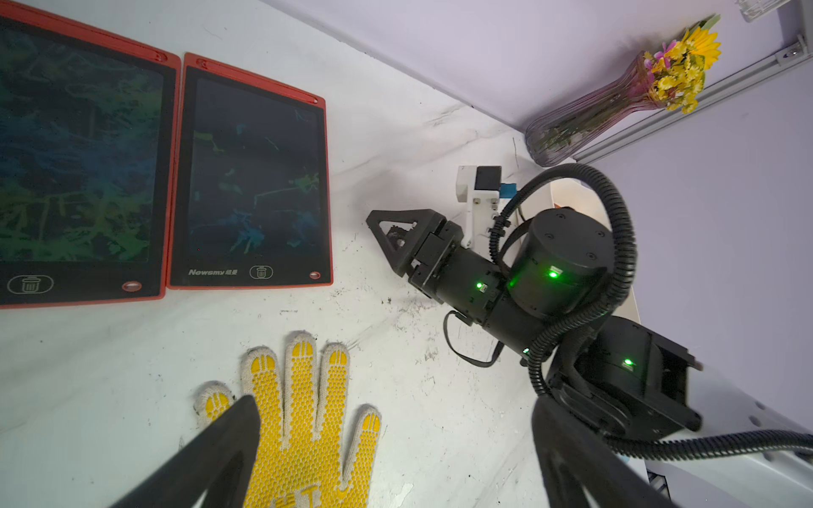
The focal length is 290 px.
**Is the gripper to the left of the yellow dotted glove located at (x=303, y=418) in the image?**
No.

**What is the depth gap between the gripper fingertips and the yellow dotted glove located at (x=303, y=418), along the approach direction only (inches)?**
4.2 inches in the pointing direction.

